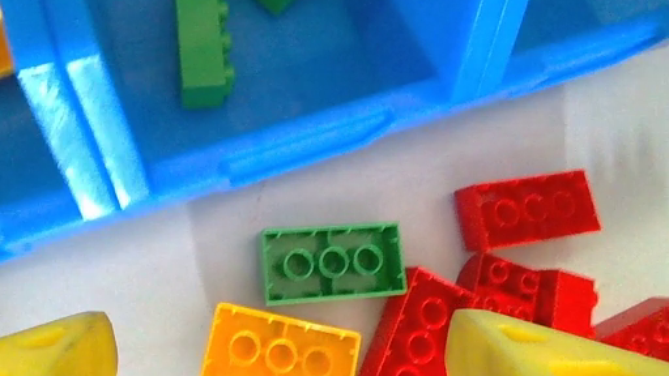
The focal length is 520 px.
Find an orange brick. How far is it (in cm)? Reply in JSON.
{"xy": [280, 355], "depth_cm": 21.6}
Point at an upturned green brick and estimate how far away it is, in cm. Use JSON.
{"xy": [332, 263], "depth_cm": 23.4}
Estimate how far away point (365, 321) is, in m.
0.243
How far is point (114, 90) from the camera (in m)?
0.150
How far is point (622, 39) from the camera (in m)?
0.244
